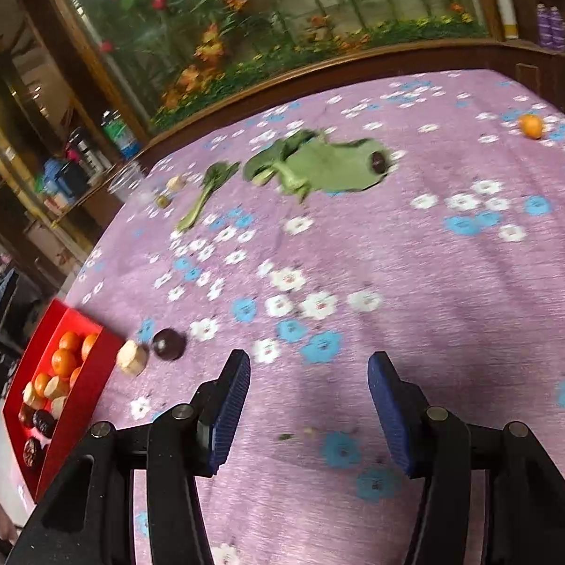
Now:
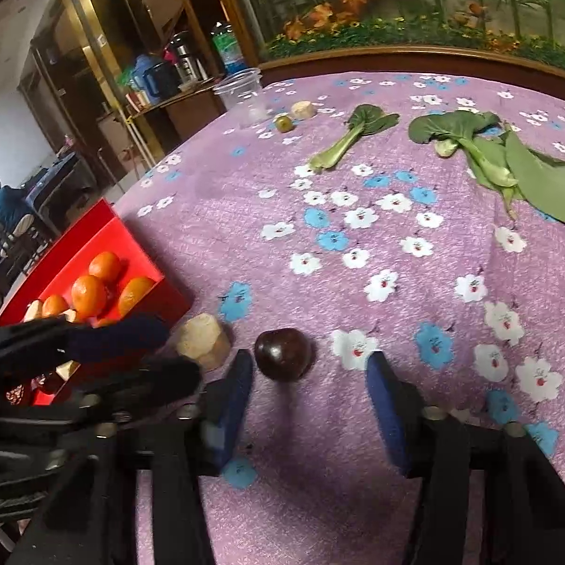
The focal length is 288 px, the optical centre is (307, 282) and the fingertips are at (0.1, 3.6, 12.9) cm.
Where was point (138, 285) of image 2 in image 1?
[90, 338]
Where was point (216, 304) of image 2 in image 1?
[137, 336]
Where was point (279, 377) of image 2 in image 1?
[170, 358]
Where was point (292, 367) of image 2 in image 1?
[170, 348]
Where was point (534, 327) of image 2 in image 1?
[313, 274]
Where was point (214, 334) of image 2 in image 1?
[134, 349]
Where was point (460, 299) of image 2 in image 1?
[259, 277]
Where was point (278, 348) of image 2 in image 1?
[163, 341]
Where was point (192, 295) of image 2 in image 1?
[124, 337]
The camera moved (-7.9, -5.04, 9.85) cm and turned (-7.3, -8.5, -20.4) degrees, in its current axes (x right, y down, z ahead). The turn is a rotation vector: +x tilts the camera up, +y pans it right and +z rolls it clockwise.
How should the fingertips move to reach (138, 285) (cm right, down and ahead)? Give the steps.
In image 1: (90, 338)
Lens distortion: too large to triangulate
Estimated depth: about 16.7 cm
Right of the camera: about -11.2 cm
Down from the camera: about 0.2 cm
From the fingertips = (right, down, depth) - fingertips = (-11.2, 0.2, 16.7) - (0.1, 3.6, 12.9) = (-11.3, -3.4, 3.8) cm
Would the fingertips close on that exact spot? no
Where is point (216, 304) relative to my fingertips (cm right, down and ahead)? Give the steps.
In image 1: (137, 336)
Lens distortion: large, but it has little effect on this depth
Corrected for the turn = (137, 336) rotated by (7.3, 8.5, 20.4) degrees = (189, 246)
Shift in y = 246 - 304 = -58 px
Pixels from centre = 246 - 282 = -36 px
Depth = (focal length * move down - pixels from centre * move ahead) / shift = (288 * (-5.04) - (-36) * 9.85) / (-58) = (-1451.52 - (-354.6)) / (-58) = -1096.92 / (-58) = 18.9 cm
Right of the camera: about -6.2 cm
Down from the camera: about 1.5 cm
From the fingertips = (right, down, depth) - fingertips = (-6.2, 1.5, 18.9) - (0.1, 3.6, 12.9) = (-6.3, -2.1, 6.0) cm
Would the fingertips close on that exact spot? no
